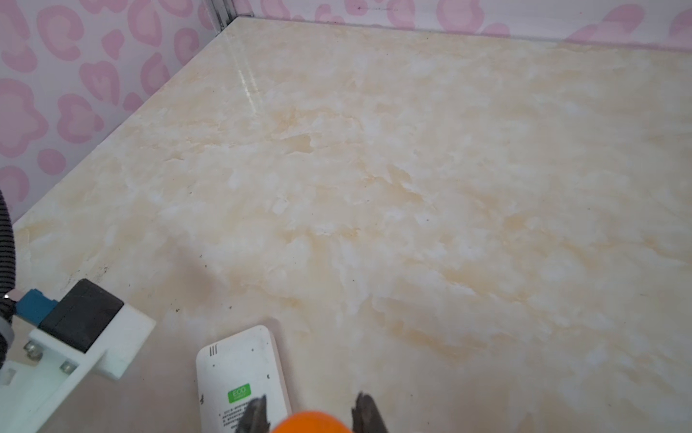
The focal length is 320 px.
nearer the camera, the spot at pixel [234, 238] or the spot at pixel [491, 411]: spot at pixel [491, 411]
the spot at pixel [547, 270] distance from the spot at pixel [440, 315] (mm): 80
depth order the spot at pixel [440, 315] vs the spot at pixel [645, 79] - farther: spot at pixel [645, 79]
the spot at pixel [468, 332] depth estimate (mm): 224
the spot at pixel [615, 282] observed depth (mm): 235
distance between the spot at pixel [491, 411] and the spot at pixel [645, 79] (mm): 326
the spot at pixel [234, 238] to the spot at pixel [468, 332] straight line (mm): 200
